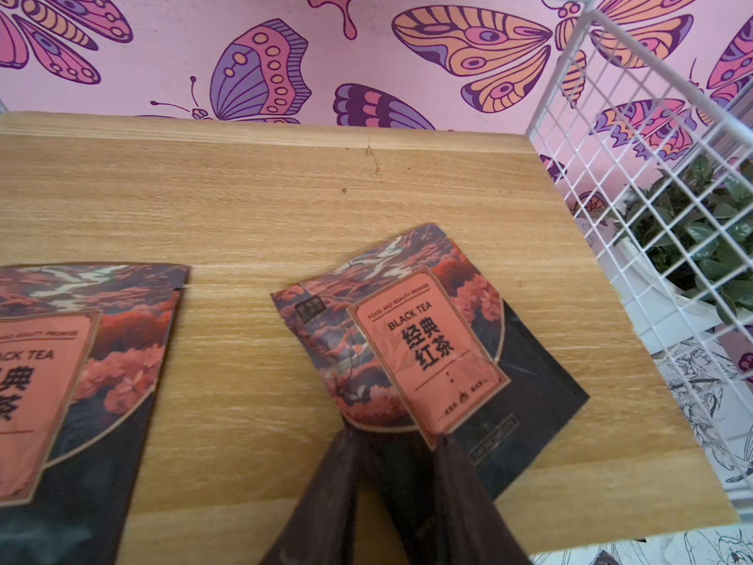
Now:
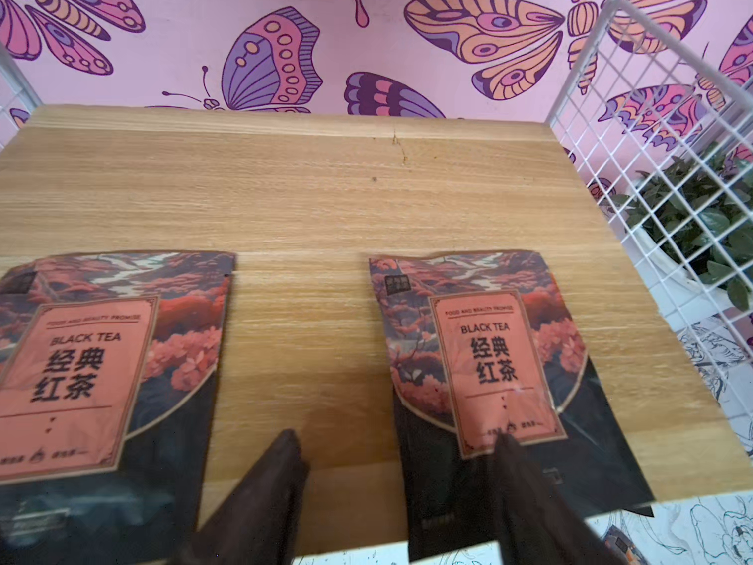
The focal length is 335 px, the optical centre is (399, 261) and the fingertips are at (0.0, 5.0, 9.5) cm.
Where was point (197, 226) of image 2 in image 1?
[153, 237]
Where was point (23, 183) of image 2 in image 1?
out of view
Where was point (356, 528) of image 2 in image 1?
out of view
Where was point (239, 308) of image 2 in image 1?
[187, 324]
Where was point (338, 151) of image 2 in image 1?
[308, 162]
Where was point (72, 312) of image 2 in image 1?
[4, 327]
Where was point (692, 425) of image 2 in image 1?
[663, 453]
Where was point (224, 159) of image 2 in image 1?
[189, 168]
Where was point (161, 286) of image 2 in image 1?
[104, 301]
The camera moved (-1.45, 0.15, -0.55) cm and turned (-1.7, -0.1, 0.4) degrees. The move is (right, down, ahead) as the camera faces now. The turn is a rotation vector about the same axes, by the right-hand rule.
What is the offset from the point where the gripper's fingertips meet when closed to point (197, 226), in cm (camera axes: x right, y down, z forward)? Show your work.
Same point in image 1: (153, 237)
Lens distortion: small
Without the rotation = (153, 237) rotated by (1.7, 0.1, -0.4) degrees = (153, 229)
Disparity in x = 153 - 197 = -44 px
Pixels from centre = 153 - 399 = -246 px
Depth = (focal length * move right - pixels from centre * move ahead) / disparity = (335 * (-1.45) - (-246) * (-0.55)) / (-44) = (-485.75 - 135.3) / (-44) = -621.05 / (-44) = 14.1 cm
Right of the camera = (x - centre x) * depth / focal length = (197 - 399) * 14.1 / 335 = -8.5 cm
Down from the camera = (y - centre y) * depth / focal length = (226 - 261) * 14.1 / 335 = -1.5 cm
From the fingertips = (right, down, depth) - fingertips = (-8.5, -1.5, 14.1) - (0.0, 5.0, 9.5) = (-8.5, -6.5, 4.6) cm
Between the fingers? no
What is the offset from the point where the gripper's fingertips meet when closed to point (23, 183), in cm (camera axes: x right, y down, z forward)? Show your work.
Same point in image 1: out of view, so can't triangulate
Depth ≈ 14.6 cm
Right of the camera ≈ -16.4 cm
Down from the camera ≈ -3.2 cm
From the fingertips = (right, down, depth) - fingertips = (-16.4, -3.2, 14.6) - (0.0, 5.0, 9.5) = (-16.4, -8.2, 5.1) cm
Between the fingers? no
